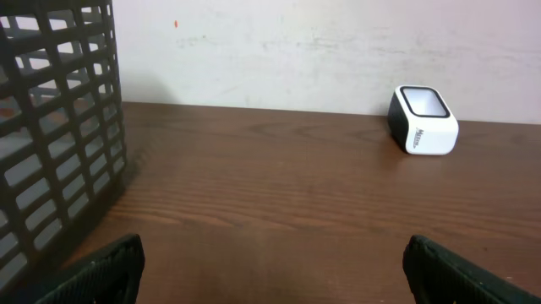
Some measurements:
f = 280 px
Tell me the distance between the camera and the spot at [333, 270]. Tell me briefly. Depth: 10.9 inches.
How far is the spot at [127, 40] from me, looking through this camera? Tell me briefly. About 21.7 inches from the camera.
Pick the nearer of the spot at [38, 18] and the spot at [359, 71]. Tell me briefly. The spot at [38, 18], it seems.
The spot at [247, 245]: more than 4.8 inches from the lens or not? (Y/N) Y
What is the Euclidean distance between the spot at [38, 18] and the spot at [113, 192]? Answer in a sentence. The distance is about 8.9 inches.
